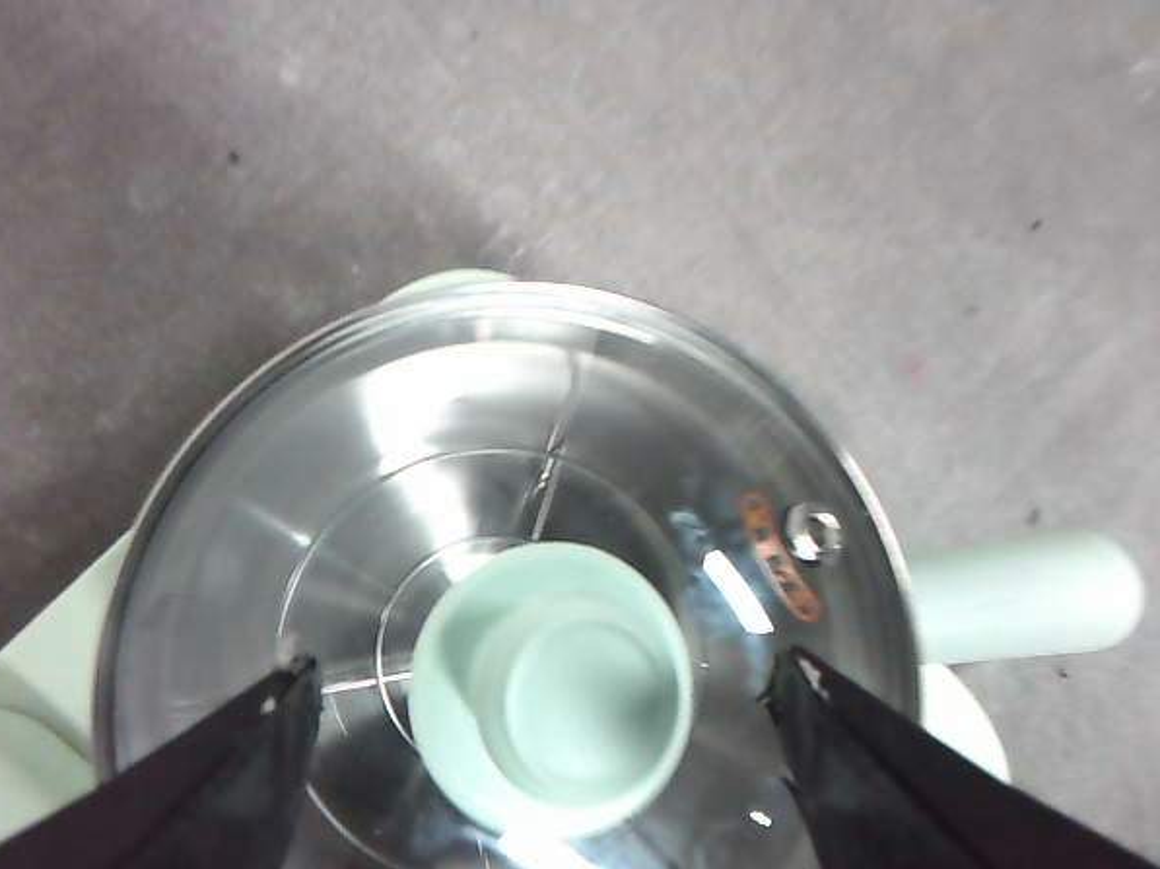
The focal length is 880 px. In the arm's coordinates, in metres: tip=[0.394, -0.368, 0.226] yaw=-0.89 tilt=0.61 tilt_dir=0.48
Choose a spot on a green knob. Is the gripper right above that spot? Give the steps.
Green knob: pixel (558, 685)
Going straight down, the gripper lands at: (554, 679)
Offset right in the picture: about 0.001 m
Offset up in the picture: about -0.001 m
Picture right, in the arm's axes = (cos(yaw), sin(yaw)) = (cos(-0.89), sin(-0.89)) = (0.629, -0.777)
Picture up, in the arm's axes = (-sin(yaw), cos(yaw)) = (0.777, 0.629)
Move = offset right * picture right + offset up * picture up = 0.001 * (0.629, -0.777) + (-0.001) * (0.777, 0.629) = (0.000, -0.001) m
Goal = tip + move = (0.394, -0.368) + (0.000, -0.001) = (0.394, -0.369) m
Length of the move = sqrt(0.000^2 + (-0.001)^2) = 0.001 m
Lined up (within 0.02 m)? 0.001 < 0.02, so yes
